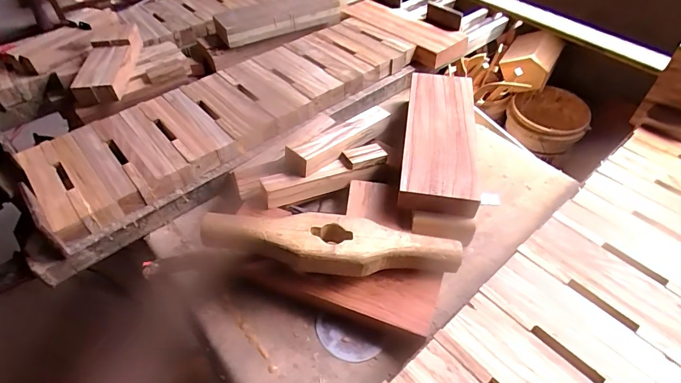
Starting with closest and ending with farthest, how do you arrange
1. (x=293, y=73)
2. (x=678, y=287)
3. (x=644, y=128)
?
(x=678, y=287)
(x=644, y=128)
(x=293, y=73)

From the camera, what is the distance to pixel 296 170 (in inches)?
28.92

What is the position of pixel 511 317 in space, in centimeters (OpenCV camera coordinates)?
(22.9, 16.9, 52.5)

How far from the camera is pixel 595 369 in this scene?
1.585ft

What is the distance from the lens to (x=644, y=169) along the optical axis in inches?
27.58

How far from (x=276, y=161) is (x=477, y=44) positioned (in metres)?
0.743

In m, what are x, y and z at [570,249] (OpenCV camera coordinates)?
(0.350, 0.089, 0.595)

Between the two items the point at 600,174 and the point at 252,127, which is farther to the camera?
the point at 252,127

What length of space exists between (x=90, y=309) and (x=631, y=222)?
175.0 centimetres

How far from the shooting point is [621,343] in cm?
50.7

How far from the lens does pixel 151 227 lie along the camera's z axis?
0.734 m

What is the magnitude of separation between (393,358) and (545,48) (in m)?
1.418

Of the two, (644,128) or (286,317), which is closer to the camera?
(286,317)

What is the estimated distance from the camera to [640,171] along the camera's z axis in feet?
2.279

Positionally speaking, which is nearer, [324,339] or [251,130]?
[324,339]

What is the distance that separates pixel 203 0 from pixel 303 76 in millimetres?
535

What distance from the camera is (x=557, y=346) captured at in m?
0.504

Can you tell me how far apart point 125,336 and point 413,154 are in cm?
141.5

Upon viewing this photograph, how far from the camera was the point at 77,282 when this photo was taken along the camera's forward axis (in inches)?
60.00

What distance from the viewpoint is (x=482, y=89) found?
1515mm

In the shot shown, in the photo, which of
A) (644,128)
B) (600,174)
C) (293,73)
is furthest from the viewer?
(293,73)

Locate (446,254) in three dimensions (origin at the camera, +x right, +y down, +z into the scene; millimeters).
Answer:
(162, 97, 598)

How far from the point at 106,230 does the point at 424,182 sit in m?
0.565
